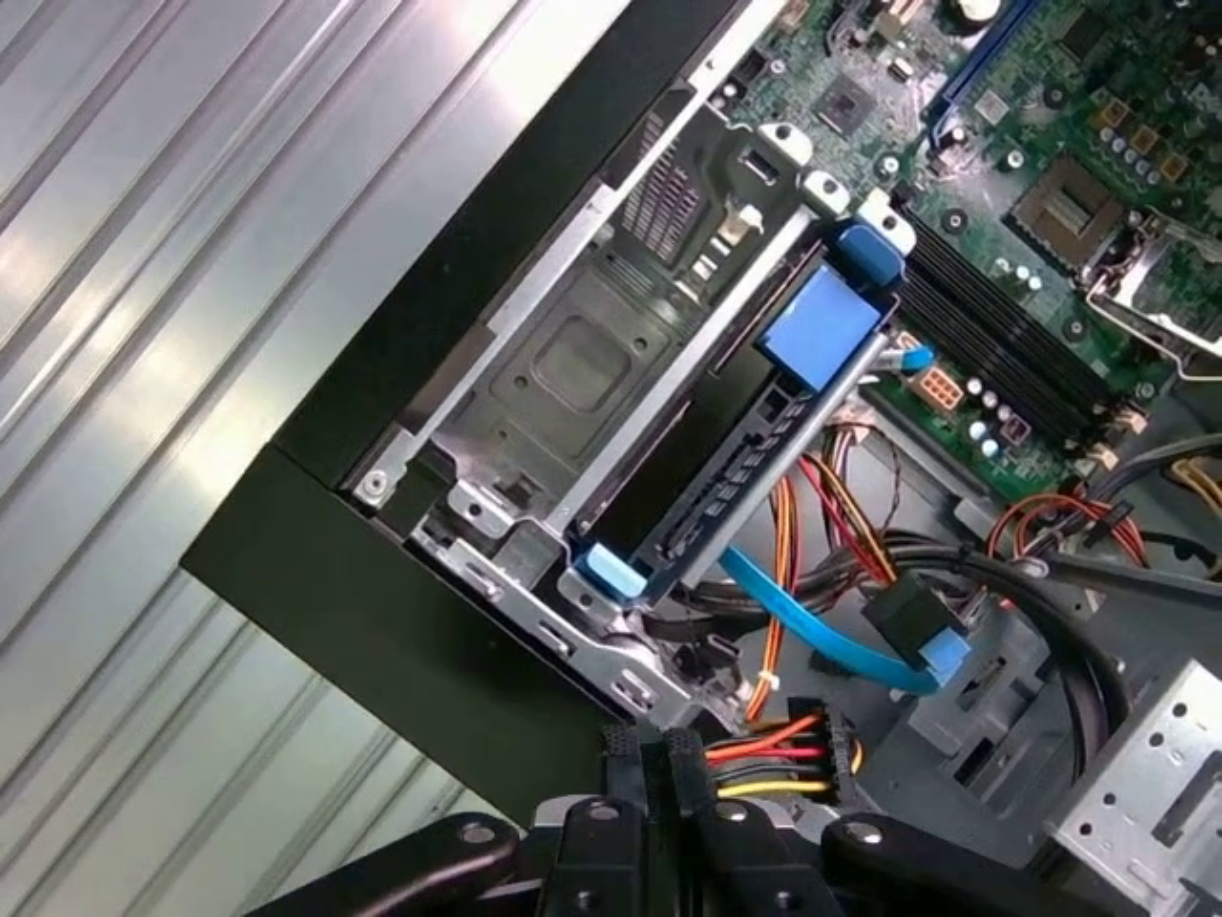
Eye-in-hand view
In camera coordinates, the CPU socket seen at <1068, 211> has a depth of 13.5 inches.
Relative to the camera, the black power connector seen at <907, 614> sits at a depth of 6.0 inches.
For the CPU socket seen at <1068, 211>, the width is 1.6 inches.
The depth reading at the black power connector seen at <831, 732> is 7.0 inches.
